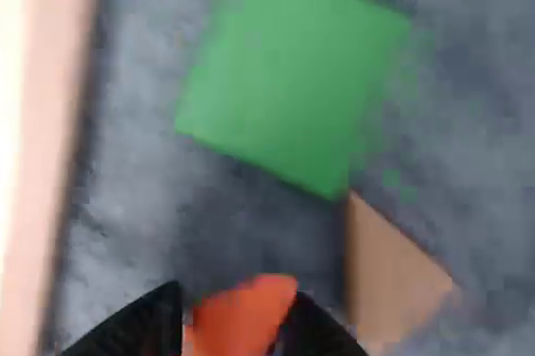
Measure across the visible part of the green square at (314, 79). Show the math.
Physical size ≈ 3.4 cm
Edges: (204, 37), (379, 104)
Apparent size = √((379 − 204)² + (104 − 37)²) = 187 px
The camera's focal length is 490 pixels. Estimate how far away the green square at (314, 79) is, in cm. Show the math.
Distance from the camera = focal length × physical size / apparent size = 490 × 3.4 / 187 = 8.9 cm
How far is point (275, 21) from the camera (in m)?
0.09
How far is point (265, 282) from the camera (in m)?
0.11
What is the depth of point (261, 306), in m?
0.11
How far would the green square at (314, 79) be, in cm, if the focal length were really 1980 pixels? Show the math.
Distance from the camera = focal length × physical size / apparent size = 1980 × 3.4 / 187 = 36.0 cm
